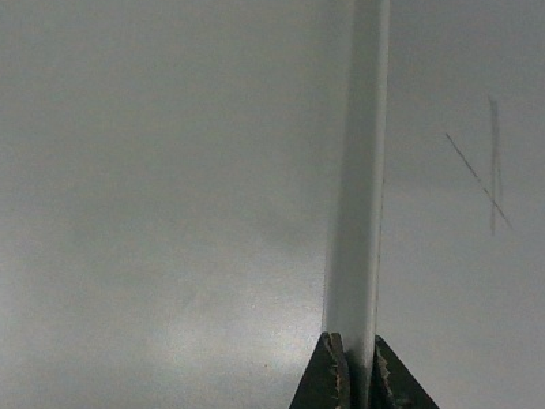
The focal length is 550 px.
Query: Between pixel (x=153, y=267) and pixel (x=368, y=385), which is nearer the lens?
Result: Closer: pixel (x=368, y=385)
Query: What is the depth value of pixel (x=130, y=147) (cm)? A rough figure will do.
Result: Close to 13 centimeters.
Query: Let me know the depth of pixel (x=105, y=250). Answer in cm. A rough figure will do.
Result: About 12 centimeters.
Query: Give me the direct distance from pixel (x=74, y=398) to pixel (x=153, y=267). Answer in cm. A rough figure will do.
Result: Roughly 3 centimeters in a straight line.
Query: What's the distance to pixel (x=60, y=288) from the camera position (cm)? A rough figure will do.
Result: Close to 12 centimeters.
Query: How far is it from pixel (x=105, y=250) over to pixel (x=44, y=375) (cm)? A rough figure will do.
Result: Somewhere around 3 centimeters.
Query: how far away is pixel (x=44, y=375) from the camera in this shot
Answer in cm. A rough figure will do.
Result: The depth is 11 centimeters.
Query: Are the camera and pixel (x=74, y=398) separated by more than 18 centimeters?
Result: Nope
